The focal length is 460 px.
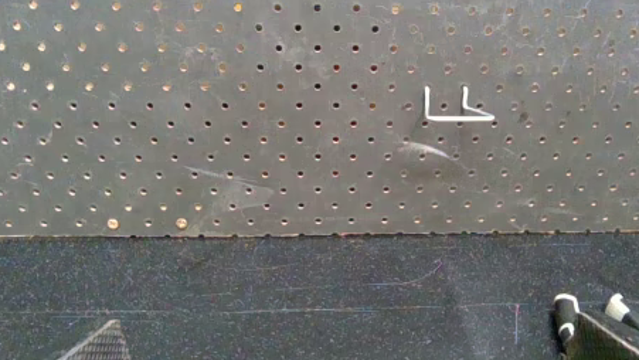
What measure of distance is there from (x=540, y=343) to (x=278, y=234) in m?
0.197

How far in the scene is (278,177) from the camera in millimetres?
345

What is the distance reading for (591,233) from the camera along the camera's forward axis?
0.365m

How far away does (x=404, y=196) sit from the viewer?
352 mm

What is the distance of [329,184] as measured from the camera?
0.348 meters

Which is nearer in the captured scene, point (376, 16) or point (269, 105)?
point (376, 16)

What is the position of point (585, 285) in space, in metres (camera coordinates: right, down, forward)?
(0.188, 0.074, 0.315)

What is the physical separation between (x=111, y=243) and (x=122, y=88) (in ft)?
0.395

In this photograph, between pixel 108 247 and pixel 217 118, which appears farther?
pixel 108 247

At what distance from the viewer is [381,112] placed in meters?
0.327

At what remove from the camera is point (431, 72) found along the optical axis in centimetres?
31.6

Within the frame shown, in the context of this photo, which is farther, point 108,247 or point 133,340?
point 108,247

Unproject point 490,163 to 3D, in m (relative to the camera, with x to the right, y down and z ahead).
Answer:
(0.130, -0.012, 0.342)

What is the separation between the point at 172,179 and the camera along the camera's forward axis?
34.5 centimetres

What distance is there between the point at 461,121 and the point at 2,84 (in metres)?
0.312

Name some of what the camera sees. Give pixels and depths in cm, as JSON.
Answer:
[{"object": "hook", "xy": [456, 118], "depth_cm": 29.8}]

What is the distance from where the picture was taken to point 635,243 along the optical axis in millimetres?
354

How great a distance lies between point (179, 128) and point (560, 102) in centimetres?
27.5
